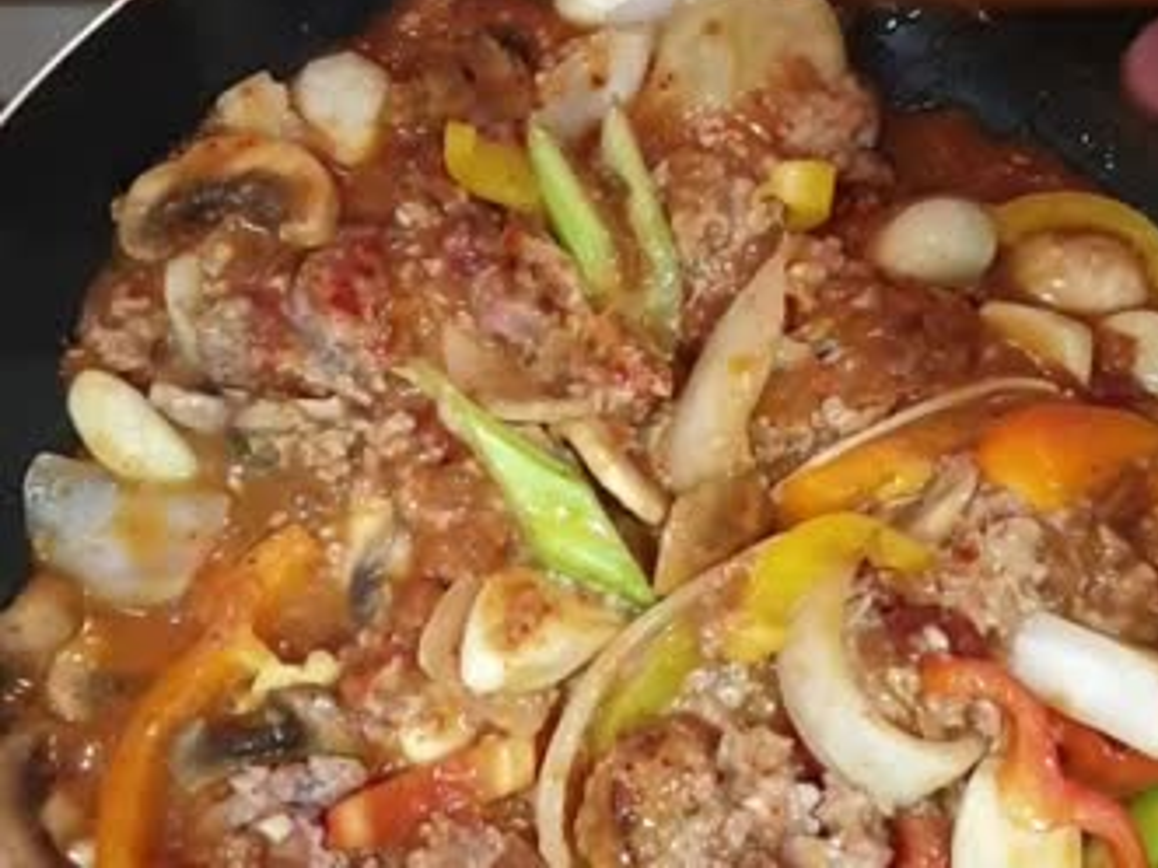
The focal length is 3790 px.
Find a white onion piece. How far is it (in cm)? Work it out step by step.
Pixel: (851, 712)
Edge pixels: (792, 624), (925, 796)
Apparent size = sqrt((925 - 792)^2 + (796 - 624)^2) = 217 px
True size: about 4.0 cm
Depth = focal length * true size / apparent size = 3790 * 4.0 / 217 = 69.9 cm
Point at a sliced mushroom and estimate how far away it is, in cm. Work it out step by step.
Pixel: (229, 197)
Edge pixels: (117, 211), (334, 187)
Apparent size = sqrt((334 - 117)^2 + (211 - 187)^2) = 218 px
True size: about 4.4 cm
Depth = focal length * true size / apparent size = 3790 * 4.4 / 218 = 76.5 cm
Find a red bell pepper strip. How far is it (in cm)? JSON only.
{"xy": [1152, 771], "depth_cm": 70.7}
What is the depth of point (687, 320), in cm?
75.7
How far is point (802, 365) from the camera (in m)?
0.742
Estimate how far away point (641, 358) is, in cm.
74.0
